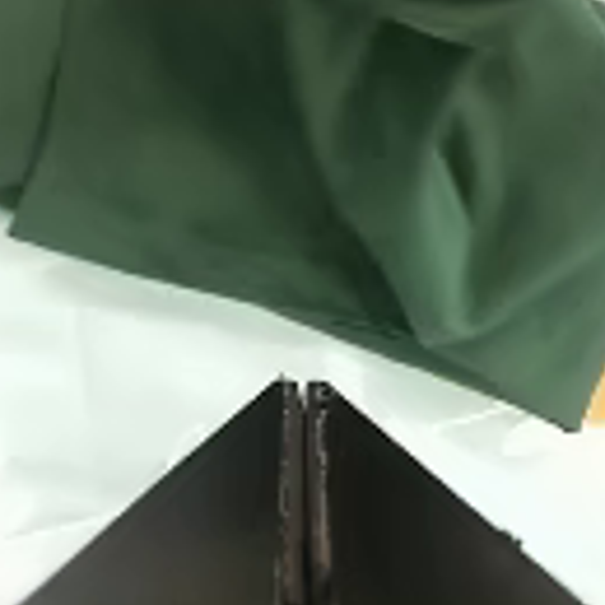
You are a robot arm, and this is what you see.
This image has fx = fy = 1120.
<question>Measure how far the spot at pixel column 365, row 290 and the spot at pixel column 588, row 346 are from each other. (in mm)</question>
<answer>114 mm</answer>
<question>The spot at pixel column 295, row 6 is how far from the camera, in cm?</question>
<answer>38.1 cm</answer>
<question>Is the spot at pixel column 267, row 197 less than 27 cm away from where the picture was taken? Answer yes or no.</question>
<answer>no</answer>
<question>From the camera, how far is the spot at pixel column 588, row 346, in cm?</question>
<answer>46.5 cm</answer>
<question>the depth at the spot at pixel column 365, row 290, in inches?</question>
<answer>16.1 in</answer>
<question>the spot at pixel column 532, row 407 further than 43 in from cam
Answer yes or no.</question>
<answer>no</answer>
